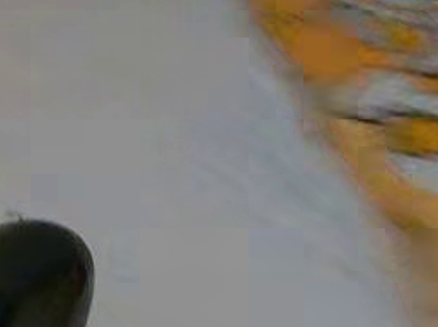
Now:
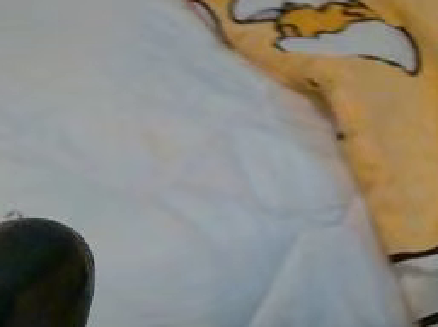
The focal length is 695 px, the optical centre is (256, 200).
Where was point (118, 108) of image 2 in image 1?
[166, 194]
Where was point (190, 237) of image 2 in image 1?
out of view
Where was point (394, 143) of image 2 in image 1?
out of view
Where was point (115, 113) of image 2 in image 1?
[159, 200]
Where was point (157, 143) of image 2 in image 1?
[197, 258]
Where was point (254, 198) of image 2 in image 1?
out of view
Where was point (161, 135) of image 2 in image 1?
[205, 246]
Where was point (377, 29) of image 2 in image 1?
out of view
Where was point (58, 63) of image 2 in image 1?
[118, 119]
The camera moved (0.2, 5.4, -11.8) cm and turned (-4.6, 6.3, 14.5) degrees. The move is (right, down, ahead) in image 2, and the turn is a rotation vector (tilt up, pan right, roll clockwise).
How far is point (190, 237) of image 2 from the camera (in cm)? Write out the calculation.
In image 1: out of view, so can't triangulate
Depth by eye ≈ 41.3 cm
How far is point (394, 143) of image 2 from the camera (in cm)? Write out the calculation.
In image 1: out of view, so can't triangulate
Depth by eye ≈ 47.5 cm
